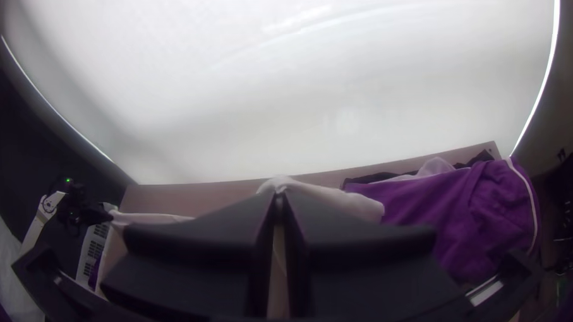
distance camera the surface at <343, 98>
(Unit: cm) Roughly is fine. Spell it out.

forty-two centimetres

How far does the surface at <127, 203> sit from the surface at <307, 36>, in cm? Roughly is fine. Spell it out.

eighty-six centimetres

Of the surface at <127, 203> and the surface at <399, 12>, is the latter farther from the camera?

nope

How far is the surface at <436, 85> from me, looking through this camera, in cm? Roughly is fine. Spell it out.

thirty-four centimetres

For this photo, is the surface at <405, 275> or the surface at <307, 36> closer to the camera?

the surface at <405, 275>

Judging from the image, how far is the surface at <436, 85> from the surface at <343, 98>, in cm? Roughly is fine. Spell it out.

twenty centimetres

